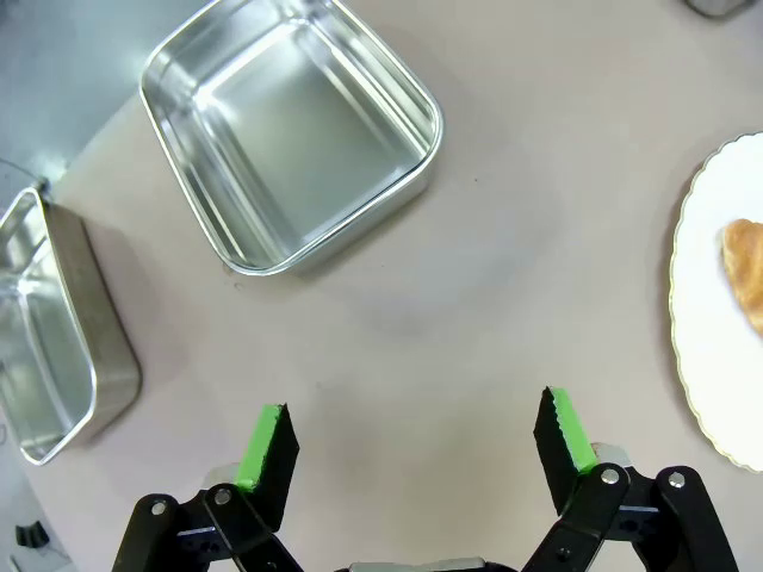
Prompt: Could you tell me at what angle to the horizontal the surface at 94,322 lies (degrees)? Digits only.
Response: 80

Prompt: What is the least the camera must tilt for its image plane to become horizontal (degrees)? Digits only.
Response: 11

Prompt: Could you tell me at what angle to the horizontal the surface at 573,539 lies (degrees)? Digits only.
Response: 70

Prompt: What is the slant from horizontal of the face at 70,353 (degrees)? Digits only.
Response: 1

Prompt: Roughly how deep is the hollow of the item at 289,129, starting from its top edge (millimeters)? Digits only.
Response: 54

